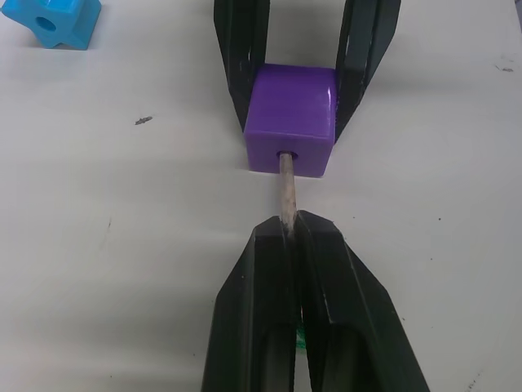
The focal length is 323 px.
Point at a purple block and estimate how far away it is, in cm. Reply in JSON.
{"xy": [292, 118], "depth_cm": 10.2}
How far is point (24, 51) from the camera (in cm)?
15.4
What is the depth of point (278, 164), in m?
0.117
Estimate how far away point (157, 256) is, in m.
0.116
